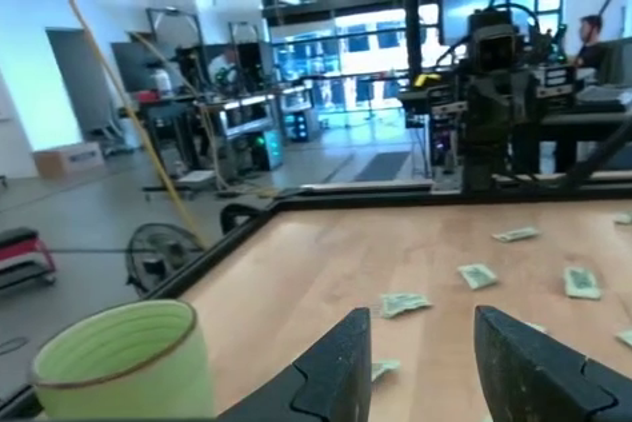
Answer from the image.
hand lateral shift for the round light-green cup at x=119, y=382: 143 mm left
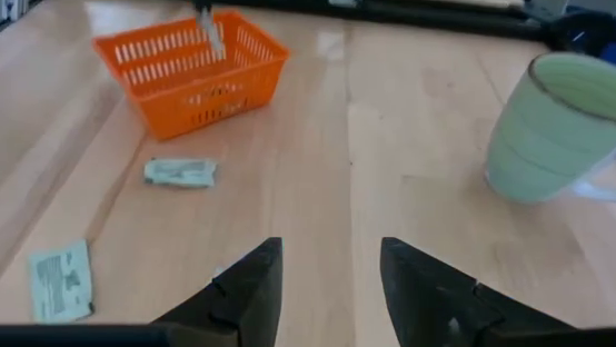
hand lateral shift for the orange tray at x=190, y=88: 99 mm left
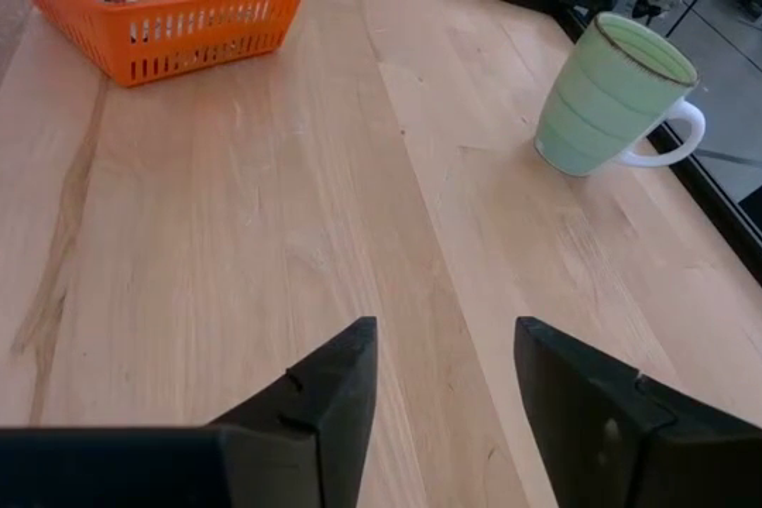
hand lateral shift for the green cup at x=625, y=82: 142 mm right
